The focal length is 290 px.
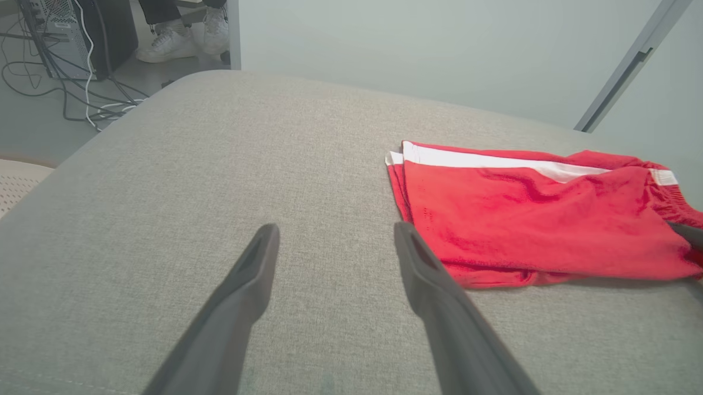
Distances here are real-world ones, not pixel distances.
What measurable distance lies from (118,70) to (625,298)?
186.9 cm

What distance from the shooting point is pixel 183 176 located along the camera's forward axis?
24.7 centimetres

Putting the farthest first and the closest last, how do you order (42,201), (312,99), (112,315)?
(312,99), (42,201), (112,315)

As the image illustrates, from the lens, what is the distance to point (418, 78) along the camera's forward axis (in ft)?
2.55

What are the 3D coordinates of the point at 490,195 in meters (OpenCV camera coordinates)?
(0.129, -0.002, 0.271)

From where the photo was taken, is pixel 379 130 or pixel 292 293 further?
pixel 379 130

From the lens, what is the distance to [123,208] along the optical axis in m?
0.21

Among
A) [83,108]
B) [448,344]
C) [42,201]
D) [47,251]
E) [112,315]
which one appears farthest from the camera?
[83,108]

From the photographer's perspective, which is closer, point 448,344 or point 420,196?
point 448,344

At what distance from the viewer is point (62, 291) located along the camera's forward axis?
0.546 ft

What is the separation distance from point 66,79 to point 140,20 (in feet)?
2.17

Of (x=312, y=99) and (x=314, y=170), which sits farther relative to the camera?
(x=312, y=99)

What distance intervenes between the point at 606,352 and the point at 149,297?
316mm

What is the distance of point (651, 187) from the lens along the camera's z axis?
0.957ft

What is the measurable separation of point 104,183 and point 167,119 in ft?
0.39

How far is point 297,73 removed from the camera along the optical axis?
0.78m

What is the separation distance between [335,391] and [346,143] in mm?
234

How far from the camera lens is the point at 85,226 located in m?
0.20

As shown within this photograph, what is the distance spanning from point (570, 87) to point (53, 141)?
152.7 cm

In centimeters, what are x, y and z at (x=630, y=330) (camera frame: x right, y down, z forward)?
(21.4, 10.2, 21.3)

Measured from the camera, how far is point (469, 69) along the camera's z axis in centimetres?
75.2

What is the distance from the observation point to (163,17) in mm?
1375

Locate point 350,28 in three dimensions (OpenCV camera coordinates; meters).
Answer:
(-0.002, -0.409, 0.709)
